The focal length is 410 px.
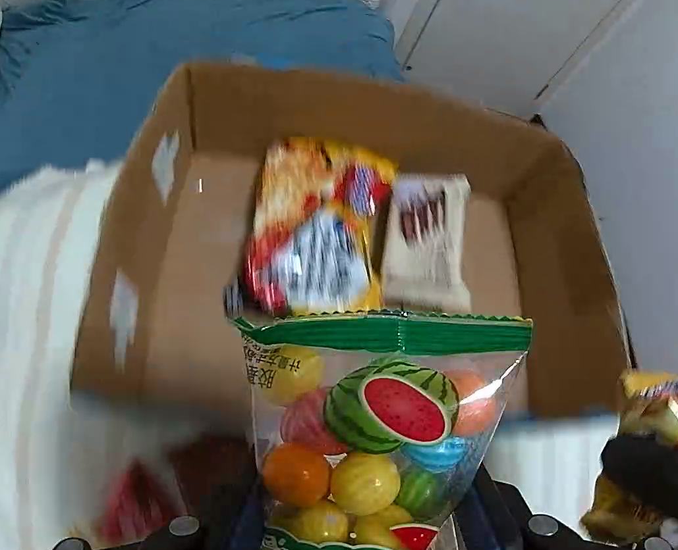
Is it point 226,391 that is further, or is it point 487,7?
point 487,7

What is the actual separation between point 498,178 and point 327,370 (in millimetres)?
349

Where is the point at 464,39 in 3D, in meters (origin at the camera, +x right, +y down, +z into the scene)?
(0.540, -1.109, 1.563)

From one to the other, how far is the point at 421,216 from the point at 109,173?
28.5 centimetres

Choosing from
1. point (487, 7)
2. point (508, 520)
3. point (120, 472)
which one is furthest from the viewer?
point (487, 7)

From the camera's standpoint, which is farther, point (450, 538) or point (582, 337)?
point (582, 337)

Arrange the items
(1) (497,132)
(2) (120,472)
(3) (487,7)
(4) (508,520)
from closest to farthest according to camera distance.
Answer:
(4) (508,520)
(2) (120,472)
(1) (497,132)
(3) (487,7)

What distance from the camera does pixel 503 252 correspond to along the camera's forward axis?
0.382 metres

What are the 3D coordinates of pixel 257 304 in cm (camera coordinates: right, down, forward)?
(-6.0, 2.1, 29.4)

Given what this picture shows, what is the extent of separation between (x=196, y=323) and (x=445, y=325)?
250mm

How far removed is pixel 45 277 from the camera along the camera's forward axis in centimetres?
26.6

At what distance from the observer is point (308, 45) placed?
1.031 metres

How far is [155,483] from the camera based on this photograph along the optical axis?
0.233 meters

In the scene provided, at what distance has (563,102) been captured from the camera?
1.780 m

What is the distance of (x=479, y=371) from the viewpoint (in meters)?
0.082

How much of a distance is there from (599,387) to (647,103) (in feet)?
5.823

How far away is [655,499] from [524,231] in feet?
1.059

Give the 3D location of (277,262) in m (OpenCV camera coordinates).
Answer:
(-0.044, -0.009, 0.292)

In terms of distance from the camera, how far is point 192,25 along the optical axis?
3.283 feet

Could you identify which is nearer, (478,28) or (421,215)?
(421,215)

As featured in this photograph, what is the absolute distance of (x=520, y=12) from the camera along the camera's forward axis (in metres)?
1.391

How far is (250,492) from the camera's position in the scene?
89mm

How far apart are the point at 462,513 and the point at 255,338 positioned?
0.232 ft
